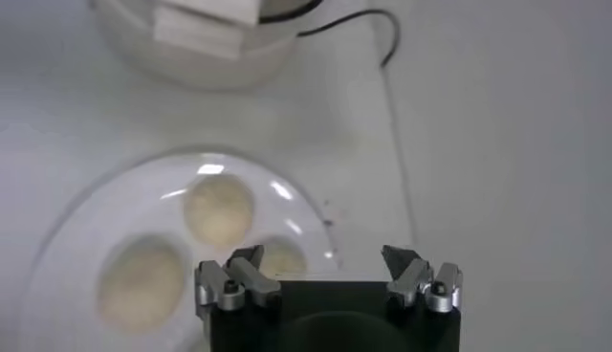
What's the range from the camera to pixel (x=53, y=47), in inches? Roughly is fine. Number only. 15
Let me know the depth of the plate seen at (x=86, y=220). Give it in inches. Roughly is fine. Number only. 12
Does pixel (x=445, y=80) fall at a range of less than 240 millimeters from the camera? No
